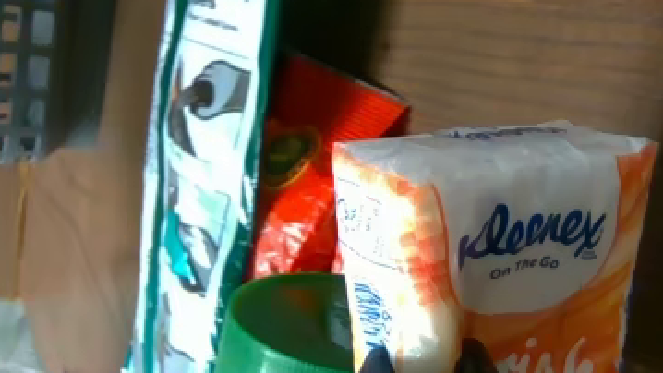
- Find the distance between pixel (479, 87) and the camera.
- It's roughly 17.0 centimeters from the lens.
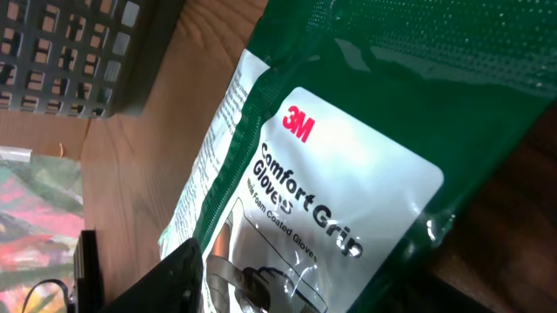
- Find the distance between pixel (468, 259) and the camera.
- It's roughly 9.5 centimeters from the lens.
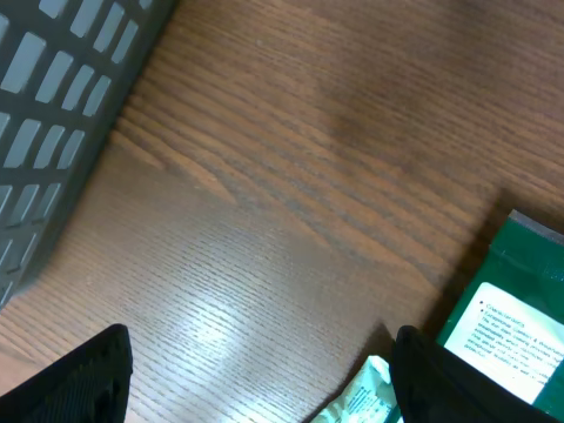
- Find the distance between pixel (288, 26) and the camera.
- It's roughly 26.5 centimeters from the lens.
